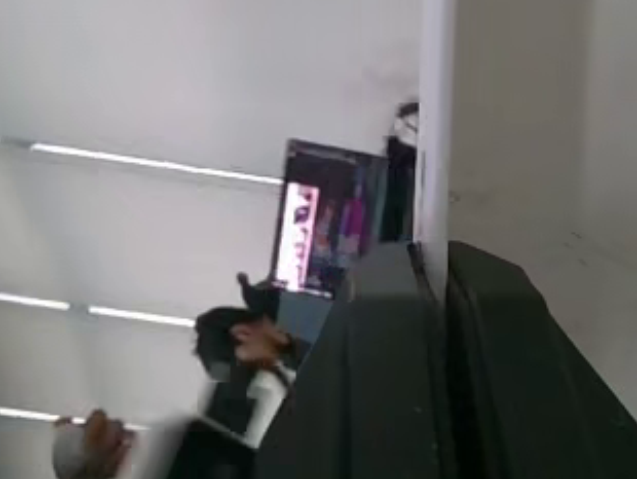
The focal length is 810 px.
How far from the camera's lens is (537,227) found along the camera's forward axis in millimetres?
127

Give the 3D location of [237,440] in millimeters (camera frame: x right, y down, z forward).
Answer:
(-24, 60, 245)

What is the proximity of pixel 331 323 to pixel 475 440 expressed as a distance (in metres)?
0.019

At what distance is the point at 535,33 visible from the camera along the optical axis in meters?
0.128

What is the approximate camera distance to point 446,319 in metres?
0.083

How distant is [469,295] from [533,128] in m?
0.056

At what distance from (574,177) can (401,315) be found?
0.205 ft

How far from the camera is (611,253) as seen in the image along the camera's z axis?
12.9 cm

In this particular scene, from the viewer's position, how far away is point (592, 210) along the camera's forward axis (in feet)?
0.423

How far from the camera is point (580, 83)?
13.0 centimetres

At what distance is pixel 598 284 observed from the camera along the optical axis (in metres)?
0.128

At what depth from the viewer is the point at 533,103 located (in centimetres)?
12.8

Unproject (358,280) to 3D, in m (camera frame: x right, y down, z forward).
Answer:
(0.004, 0.004, 0.088)

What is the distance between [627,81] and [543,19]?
0.68 inches

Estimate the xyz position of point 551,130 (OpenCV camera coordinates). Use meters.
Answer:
(0.037, -0.018, 0.128)

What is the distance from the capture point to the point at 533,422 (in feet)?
0.218
